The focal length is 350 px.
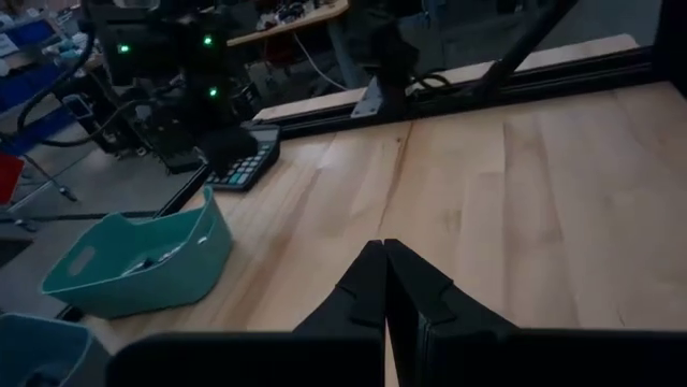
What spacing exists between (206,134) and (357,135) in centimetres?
27.2

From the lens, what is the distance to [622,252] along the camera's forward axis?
287 millimetres

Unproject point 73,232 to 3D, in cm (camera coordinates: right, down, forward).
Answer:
(-219.7, 29.2, 277.4)

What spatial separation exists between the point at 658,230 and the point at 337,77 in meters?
2.887

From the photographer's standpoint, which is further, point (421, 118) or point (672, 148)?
point (421, 118)

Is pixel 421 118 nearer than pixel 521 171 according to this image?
No

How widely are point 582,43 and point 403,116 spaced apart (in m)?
0.336

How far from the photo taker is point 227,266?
44.8cm

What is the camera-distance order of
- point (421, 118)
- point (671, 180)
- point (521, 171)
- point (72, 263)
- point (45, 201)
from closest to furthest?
point (671, 180) → point (521, 171) → point (72, 263) → point (421, 118) → point (45, 201)

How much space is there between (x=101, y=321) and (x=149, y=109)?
282 millimetres

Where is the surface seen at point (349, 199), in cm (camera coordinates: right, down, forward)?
(0.5, 0.4, 47.1)

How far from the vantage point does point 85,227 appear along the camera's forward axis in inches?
109.83

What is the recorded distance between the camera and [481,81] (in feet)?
1.712

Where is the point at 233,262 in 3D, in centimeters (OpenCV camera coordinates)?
(-14.5, 8.5, 44.8)

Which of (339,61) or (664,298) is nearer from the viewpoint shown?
(664,298)

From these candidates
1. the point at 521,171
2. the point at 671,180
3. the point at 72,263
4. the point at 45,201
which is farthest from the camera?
the point at 45,201

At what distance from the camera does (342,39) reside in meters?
2.632

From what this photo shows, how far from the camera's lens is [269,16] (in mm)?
2508

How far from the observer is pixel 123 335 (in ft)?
1.341

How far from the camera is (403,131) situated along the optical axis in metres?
0.565

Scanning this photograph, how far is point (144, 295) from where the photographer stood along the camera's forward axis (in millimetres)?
395

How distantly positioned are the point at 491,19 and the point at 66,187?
421.7 centimetres

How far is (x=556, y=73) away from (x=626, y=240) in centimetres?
31.8
